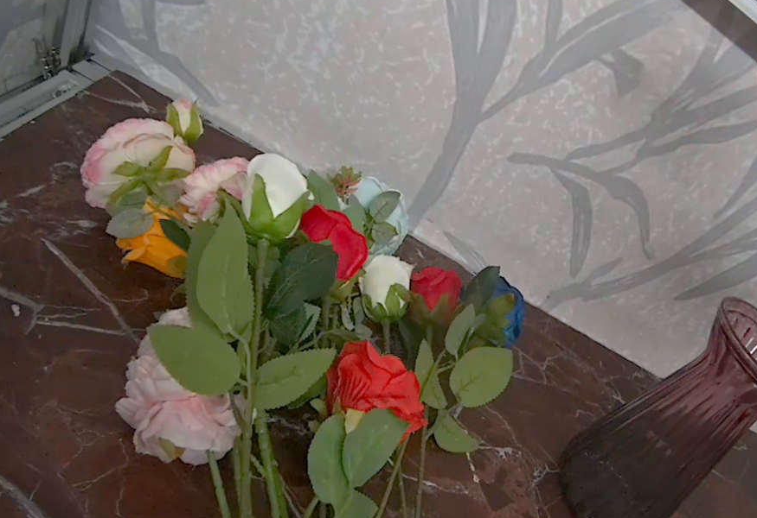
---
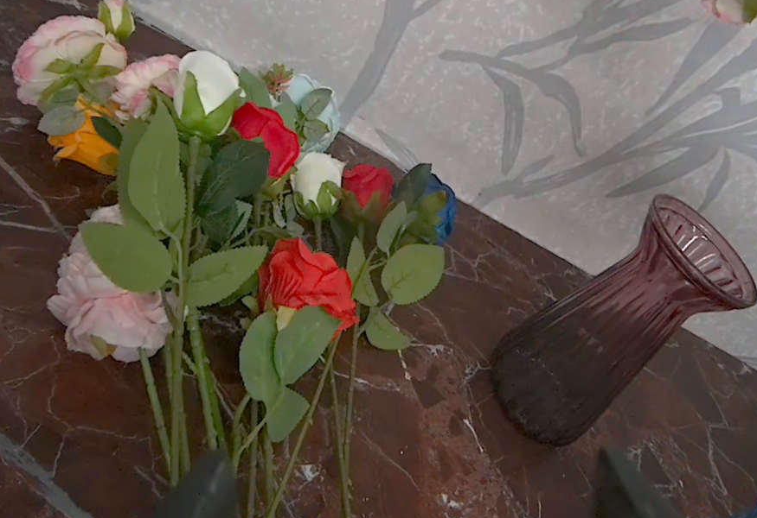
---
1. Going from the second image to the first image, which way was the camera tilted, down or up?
up
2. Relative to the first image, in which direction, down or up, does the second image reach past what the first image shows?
down
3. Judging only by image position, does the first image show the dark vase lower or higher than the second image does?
lower
